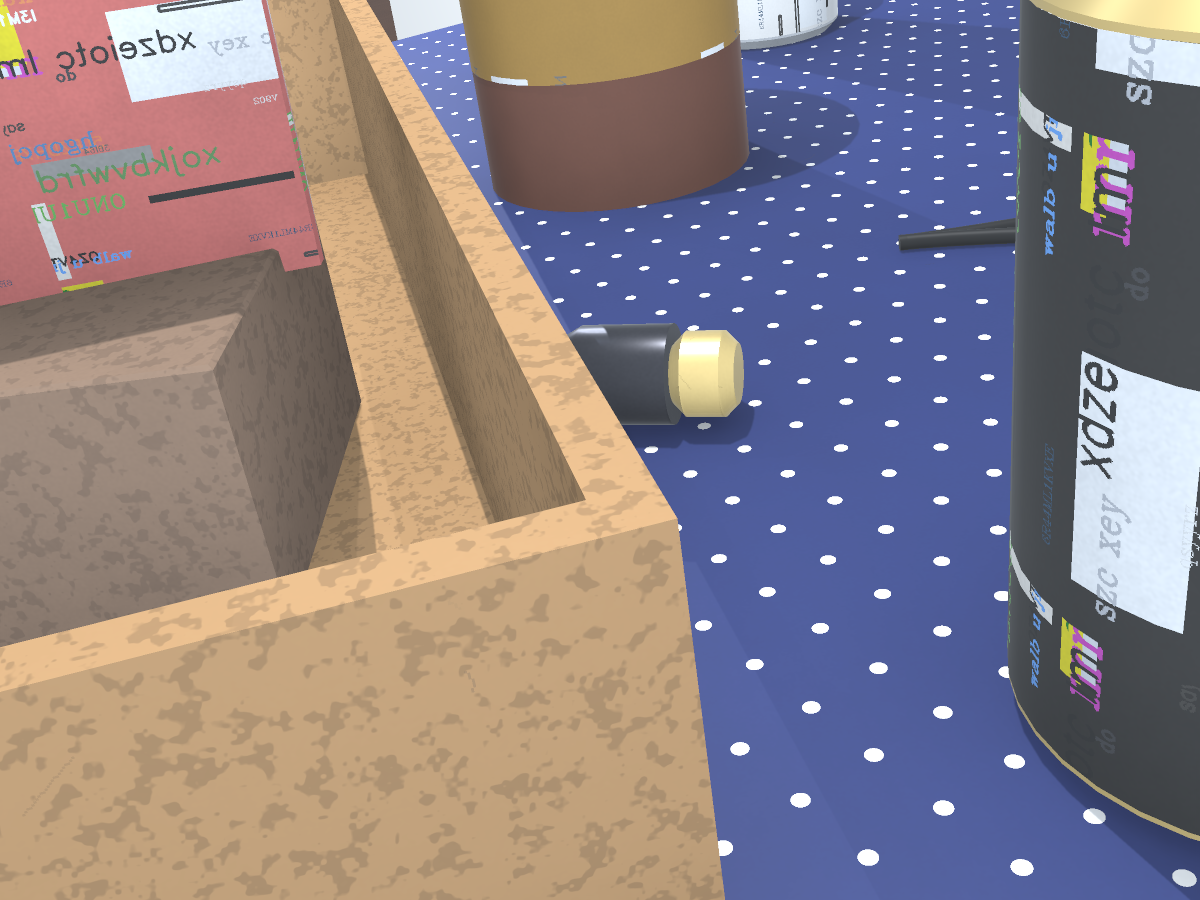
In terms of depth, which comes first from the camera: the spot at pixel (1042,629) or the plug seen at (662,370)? The spot at pixel (1042,629)
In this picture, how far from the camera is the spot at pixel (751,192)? 417 millimetres
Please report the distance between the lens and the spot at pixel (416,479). 283 millimetres
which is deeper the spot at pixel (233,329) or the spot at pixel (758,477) The spot at pixel (758,477)
